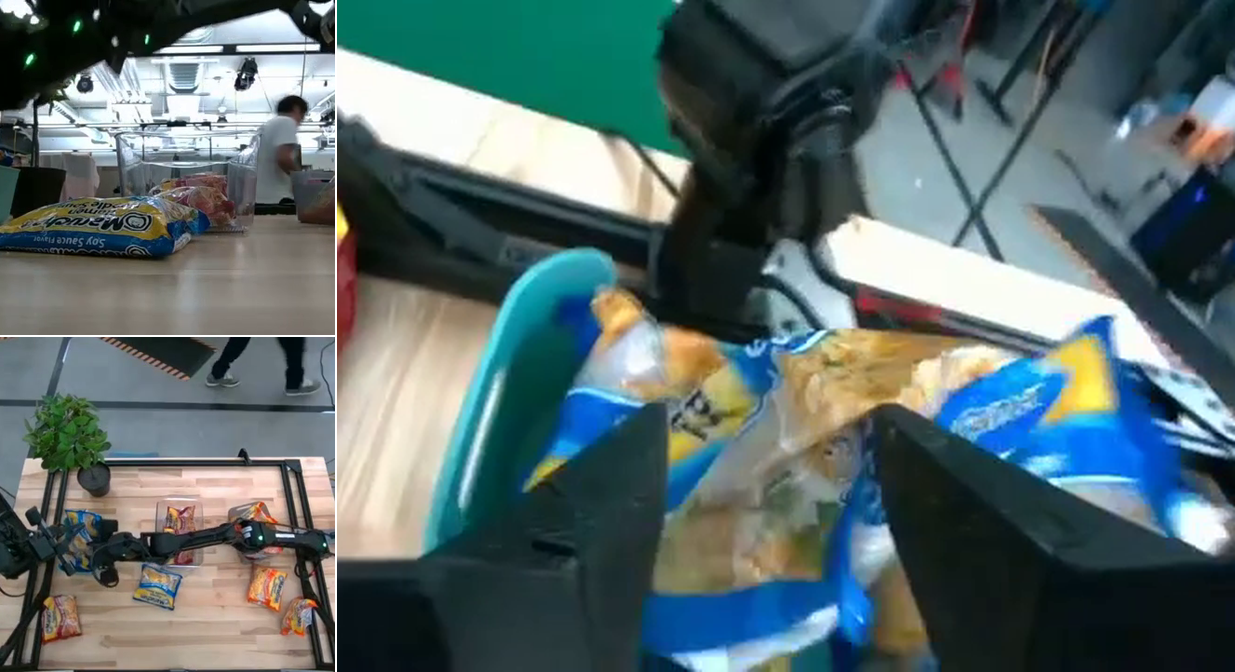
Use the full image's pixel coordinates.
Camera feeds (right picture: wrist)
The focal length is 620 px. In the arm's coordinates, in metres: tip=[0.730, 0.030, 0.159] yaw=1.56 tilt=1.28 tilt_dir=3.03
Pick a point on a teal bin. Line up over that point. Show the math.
Teal bin: at (498, 403)
Where the gripper would land: (734, 523)
Gap right in the image: about -0.054 m
Gap up in the image: about 0.031 m
Image right, in the arm's axes = (cos(yaw), sin(yaw)) = (cos(1.56), sin(1.56)) = (0.011, 1.000)
Image up, in the arm's axes = (-sin(yaw), cos(yaw)) = (-1.000, 0.011)
Move = gap right * image right + gap up * image up = -0.054 * (0.011, 1.000) + 0.031 * (-1.000, 0.011) = (-0.032, -0.054) m
New position = tip + move = (0.730, 0.030) + (-0.032, -0.054) = (0.698, -0.024) m
Length of the move = sqrt((-0.032)^2 + (-0.054)^2) = 0.063 m
Already lined up (within 0.02 m)? 0.063 >= 0.02, so no
